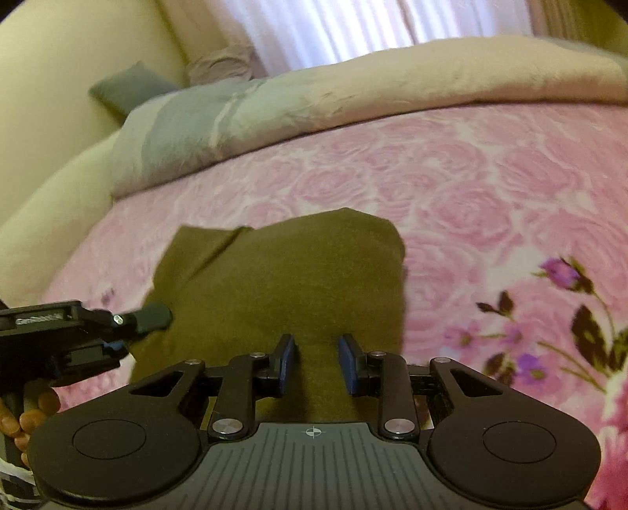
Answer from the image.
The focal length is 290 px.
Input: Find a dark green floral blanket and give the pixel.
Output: dark green floral blanket not visible
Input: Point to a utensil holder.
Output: can't see any utensil holder
Input: How far away from the viewer does the olive garment at [283, 283] sit, in cm?
Output: about 16.5 cm
Input: Which one is closer up, the point at [552, 394] or the pink blanket at [471, 188]?
Output: the point at [552, 394]
